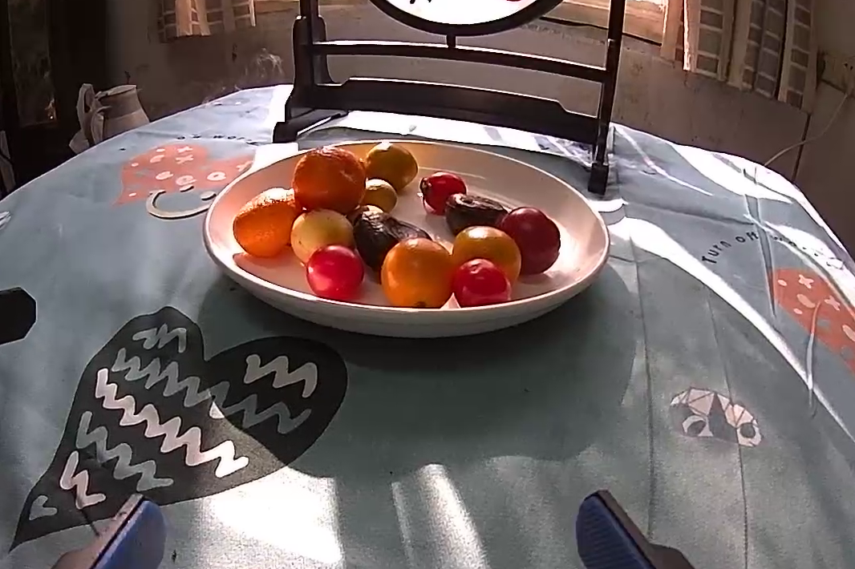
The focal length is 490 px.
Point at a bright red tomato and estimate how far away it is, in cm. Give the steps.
Location: (476, 284)
Endpoints: (452, 285), (508, 278)
Size in pixels = sqrt((508 - 452)^2 + (285 - 278)^2) = 56 px
Real size ≈ 2.7 cm
Depth = focal length * real size / size in pixels = 490 * 2.7 / 56 = 23.6 cm
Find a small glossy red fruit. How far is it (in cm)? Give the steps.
Location: (333, 269)
Endpoints: (306, 272), (364, 272)
Size in pixels = 364 - 306 = 58 px
Real size ≈ 3.0 cm
Depth = focal length * real size / size in pixels = 490 * 3.0 / 58 = 25.3 cm
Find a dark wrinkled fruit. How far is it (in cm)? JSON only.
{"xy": [467, 211], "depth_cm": 30.6}
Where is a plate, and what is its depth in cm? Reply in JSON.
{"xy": [493, 172], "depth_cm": 37.3}
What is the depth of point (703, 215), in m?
0.360
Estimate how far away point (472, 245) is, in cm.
24.9
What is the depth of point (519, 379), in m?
0.225
